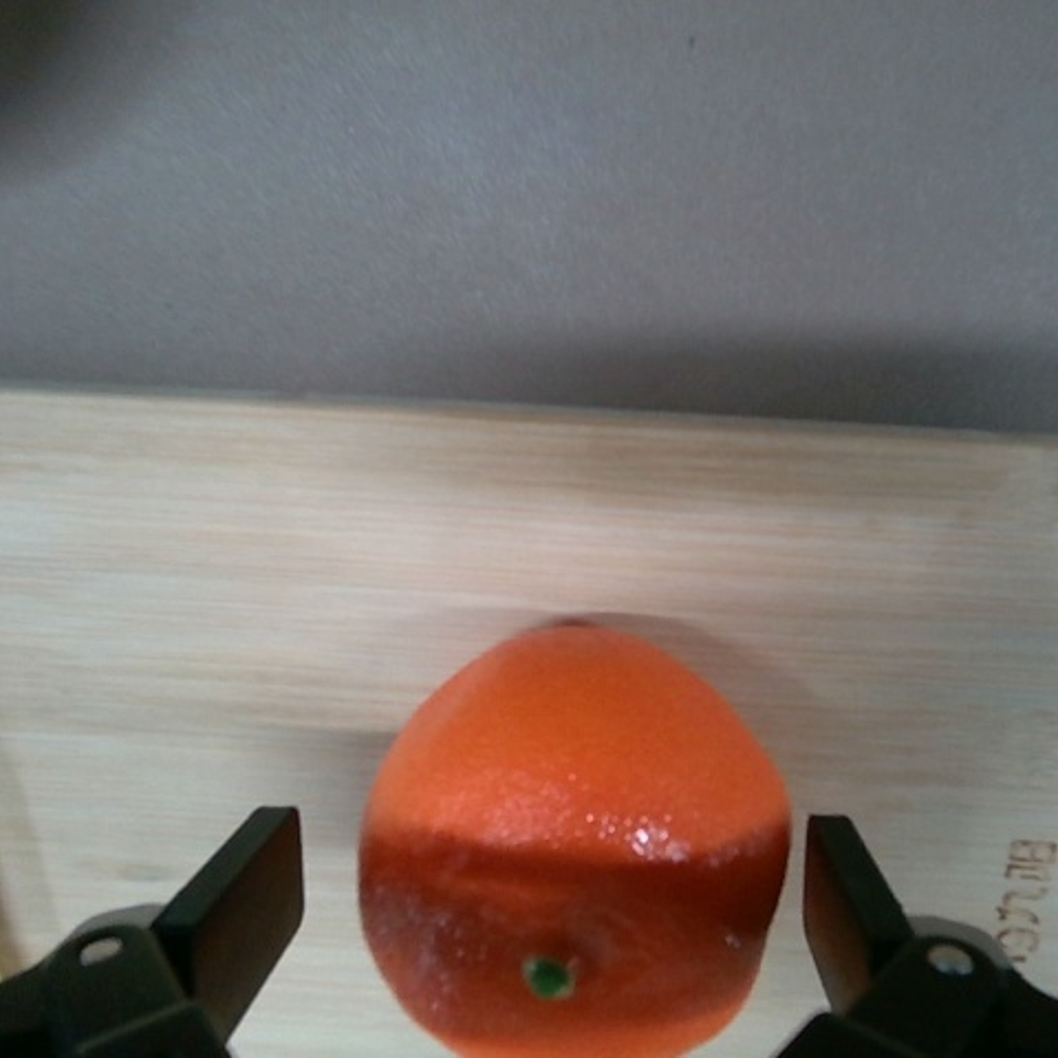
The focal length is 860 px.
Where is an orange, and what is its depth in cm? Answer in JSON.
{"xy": [574, 825], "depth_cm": 12.4}
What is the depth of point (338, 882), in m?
0.191
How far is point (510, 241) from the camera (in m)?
0.166
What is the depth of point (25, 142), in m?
0.164
